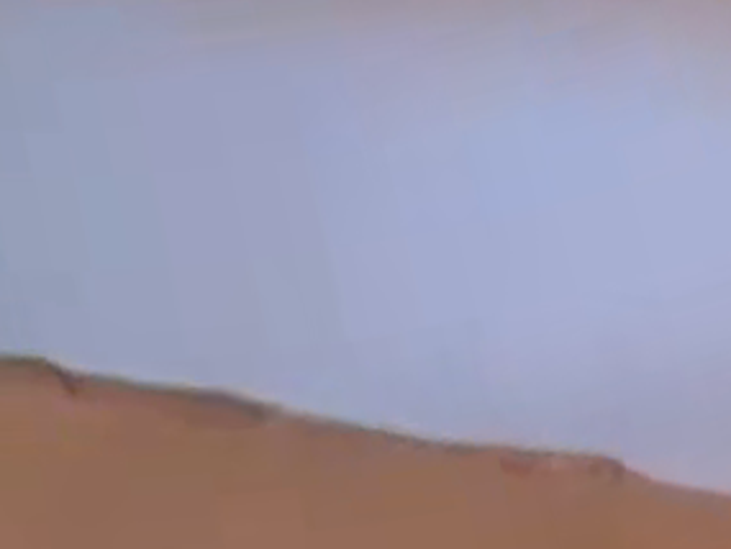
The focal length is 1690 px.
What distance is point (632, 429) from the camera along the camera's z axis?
3.560ft

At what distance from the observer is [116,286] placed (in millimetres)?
1151

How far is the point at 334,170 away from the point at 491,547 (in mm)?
239

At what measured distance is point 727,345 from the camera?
3.293 ft

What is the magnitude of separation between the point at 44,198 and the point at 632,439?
1.344 feet

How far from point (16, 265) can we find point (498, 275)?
13.25 inches

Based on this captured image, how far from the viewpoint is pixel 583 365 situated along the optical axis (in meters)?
1.064

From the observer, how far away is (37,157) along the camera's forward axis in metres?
1.072

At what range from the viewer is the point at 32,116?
104.3 centimetres

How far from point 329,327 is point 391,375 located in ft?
0.183

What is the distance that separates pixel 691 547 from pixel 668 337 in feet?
0.424

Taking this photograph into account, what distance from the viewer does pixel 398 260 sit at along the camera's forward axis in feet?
3.488

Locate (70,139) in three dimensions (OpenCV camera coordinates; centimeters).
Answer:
(-18.0, -8.3, 105.3)

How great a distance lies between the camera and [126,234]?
1112 mm

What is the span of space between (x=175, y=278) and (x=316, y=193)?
0.488ft

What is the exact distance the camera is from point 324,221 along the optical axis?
105.0 cm

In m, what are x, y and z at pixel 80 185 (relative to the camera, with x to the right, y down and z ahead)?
(-0.180, -0.056, 1.088)

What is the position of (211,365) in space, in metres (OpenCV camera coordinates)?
(-0.106, 0.063, 1.185)
